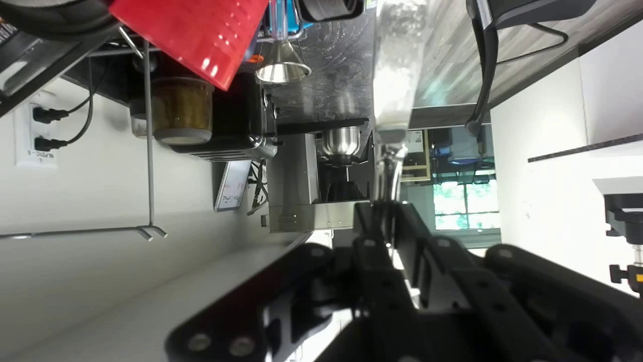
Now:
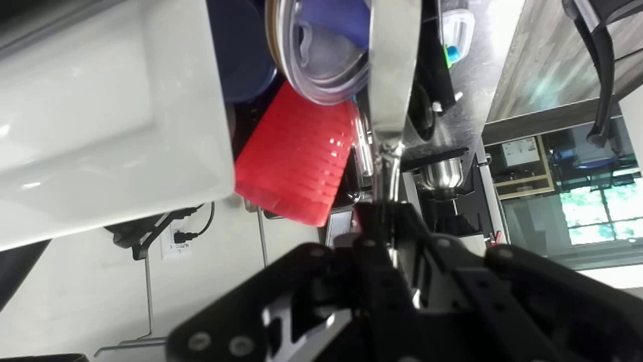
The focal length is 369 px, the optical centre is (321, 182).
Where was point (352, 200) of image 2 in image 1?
[253, 144]
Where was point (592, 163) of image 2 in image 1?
[462, 160]
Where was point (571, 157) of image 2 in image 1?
[447, 153]
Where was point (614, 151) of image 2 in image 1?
[479, 153]
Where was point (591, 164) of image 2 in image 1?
[461, 161]
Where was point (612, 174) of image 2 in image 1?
[474, 173]
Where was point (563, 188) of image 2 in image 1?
[437, 180]
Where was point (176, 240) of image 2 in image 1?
[37, 146]
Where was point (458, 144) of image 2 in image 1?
[360, 112]
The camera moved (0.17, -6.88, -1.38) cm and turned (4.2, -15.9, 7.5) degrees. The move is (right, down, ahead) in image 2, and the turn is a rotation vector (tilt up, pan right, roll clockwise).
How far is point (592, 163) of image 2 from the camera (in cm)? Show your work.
Same point in image 1: (462, 160)
Lens distortion: small
Corrected for the turn = (462, 160) rotated by (-4.2, 15.9, -7.5) degrees = (593, 157)
Shift in y = 157 - 163 = -6 px, too small to triangulate
Depth ≈ 458.8 cm
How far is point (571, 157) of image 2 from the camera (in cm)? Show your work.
Same point in image 1: (447, 153)
Lens distortion: small
Corrected for the turn = (447, 153) rotated by (-4.2, 15.9, -7.5) degrees = (572, 152)
Shift in y = 152 - 157 = -5 px, too small to triangulate
Depth ≈ 473.4 cm
